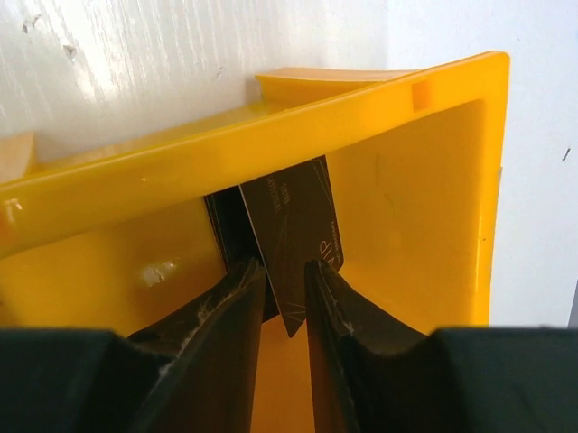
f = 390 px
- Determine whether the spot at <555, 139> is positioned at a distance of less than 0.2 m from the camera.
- no
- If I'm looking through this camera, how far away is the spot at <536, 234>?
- 0.322 m
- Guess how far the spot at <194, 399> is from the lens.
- 0.056 m
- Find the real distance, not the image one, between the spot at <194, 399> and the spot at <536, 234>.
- 0.345 m
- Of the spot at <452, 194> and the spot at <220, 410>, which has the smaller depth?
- the spot at <220, 410>
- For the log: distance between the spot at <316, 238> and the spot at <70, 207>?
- 0.119 m
